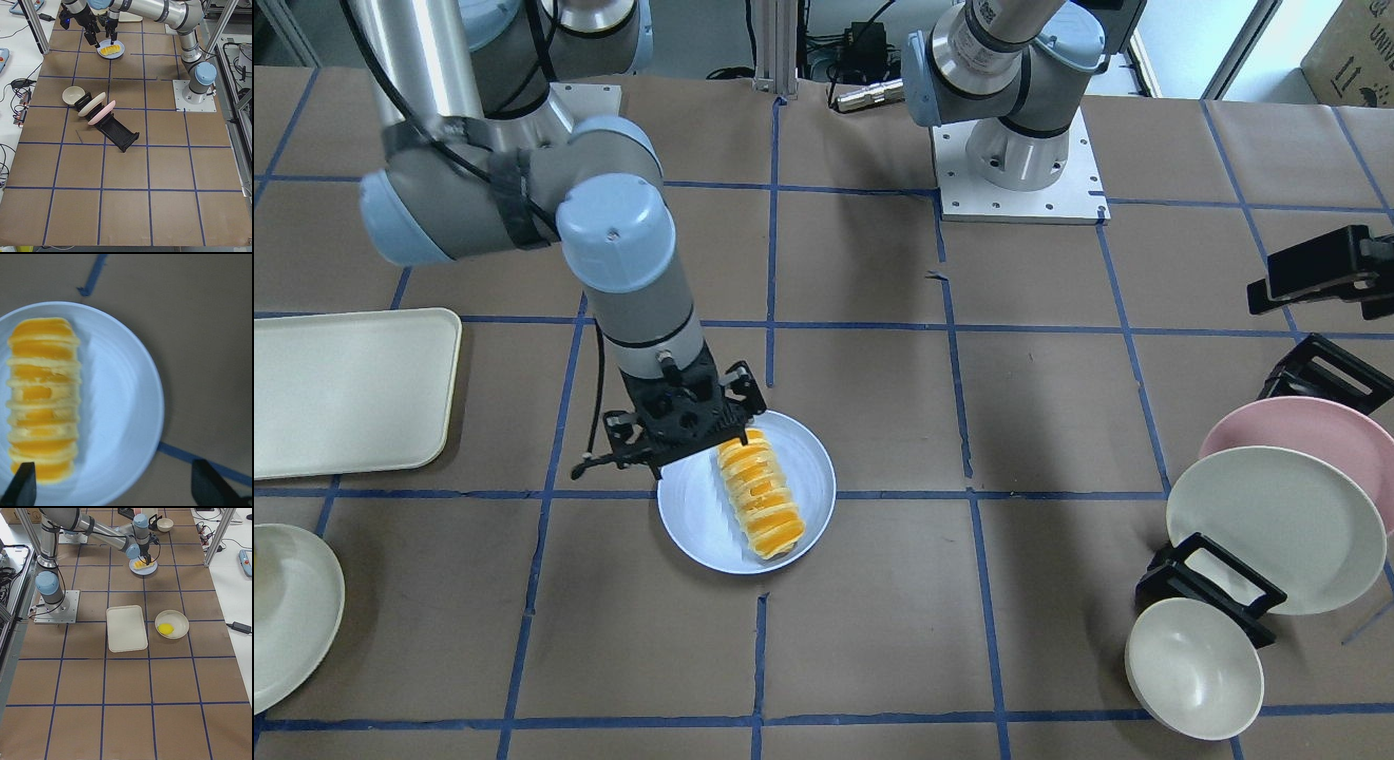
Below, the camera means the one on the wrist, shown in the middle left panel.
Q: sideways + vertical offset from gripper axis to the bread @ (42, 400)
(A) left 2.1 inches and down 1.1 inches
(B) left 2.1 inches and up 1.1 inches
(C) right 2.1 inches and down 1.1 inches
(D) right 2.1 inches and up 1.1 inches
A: B
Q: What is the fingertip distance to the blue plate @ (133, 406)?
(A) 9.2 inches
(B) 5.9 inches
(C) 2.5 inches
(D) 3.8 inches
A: D
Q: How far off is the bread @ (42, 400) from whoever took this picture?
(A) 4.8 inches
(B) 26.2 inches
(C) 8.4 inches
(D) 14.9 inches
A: C
